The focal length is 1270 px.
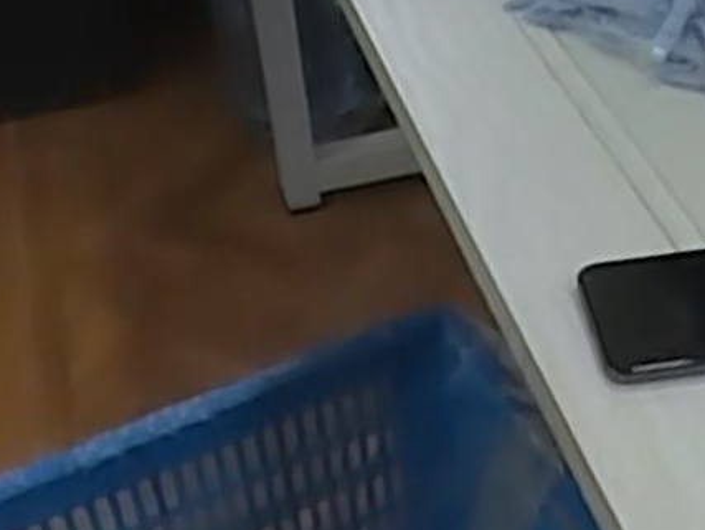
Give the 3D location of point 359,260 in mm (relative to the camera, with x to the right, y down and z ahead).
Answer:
(9, -6, 1670)

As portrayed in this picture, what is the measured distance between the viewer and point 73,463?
0.98m

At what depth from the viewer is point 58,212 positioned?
176.9cm

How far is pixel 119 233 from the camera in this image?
1.74m

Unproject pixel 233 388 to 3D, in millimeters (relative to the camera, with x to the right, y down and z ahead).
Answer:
(-94, 98, 1009)

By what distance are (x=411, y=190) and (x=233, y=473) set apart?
2.320 feet

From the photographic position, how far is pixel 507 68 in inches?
29.77

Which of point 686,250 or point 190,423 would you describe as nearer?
point 686,250

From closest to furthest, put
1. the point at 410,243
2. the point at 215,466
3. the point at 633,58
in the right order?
the point at 633,58, the point at 215,466, the point at 410,243

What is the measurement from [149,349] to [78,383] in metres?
0.10

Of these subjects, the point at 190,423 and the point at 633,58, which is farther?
the point at 190,423

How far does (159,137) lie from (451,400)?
0.95 meters

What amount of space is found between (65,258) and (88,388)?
188mm

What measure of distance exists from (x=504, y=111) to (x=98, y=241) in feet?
3.59

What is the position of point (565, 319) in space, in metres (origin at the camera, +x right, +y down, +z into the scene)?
(0.099, 0.025, 0.583)

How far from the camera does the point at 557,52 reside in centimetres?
75.7

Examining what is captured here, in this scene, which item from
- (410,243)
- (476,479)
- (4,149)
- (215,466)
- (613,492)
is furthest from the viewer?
(4,149)

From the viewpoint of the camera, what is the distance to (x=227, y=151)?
5.929ft

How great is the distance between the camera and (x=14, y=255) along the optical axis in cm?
175.0

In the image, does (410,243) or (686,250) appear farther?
(410,243)

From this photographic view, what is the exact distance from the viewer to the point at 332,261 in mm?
1683

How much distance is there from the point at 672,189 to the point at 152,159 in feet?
4.10

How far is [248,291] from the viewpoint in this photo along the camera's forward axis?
1683mm
